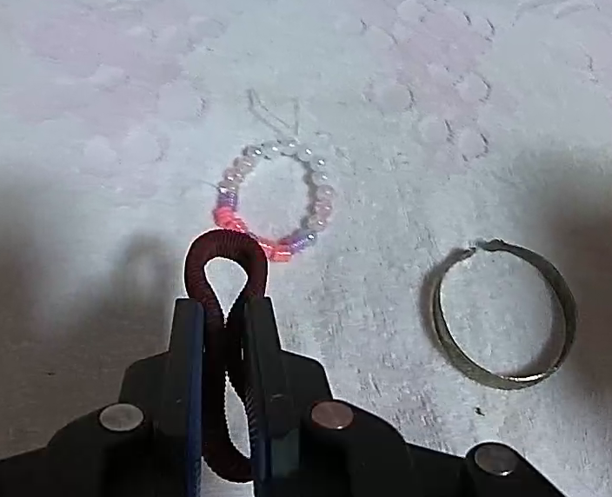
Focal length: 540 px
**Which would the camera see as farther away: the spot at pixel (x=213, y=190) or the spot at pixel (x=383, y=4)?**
the spot at pixel (x=383, y=4)

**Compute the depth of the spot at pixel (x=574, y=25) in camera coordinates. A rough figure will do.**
33 cm

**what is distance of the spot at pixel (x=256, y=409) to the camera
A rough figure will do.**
9 cm

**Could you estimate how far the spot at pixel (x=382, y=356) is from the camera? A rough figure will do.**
18 cm

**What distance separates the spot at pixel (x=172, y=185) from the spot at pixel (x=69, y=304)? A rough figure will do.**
6 cm

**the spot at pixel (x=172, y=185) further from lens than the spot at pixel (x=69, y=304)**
yes

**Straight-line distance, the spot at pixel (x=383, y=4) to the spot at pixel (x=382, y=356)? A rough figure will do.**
21 cm

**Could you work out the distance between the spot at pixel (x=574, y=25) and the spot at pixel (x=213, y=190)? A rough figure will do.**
30 cm

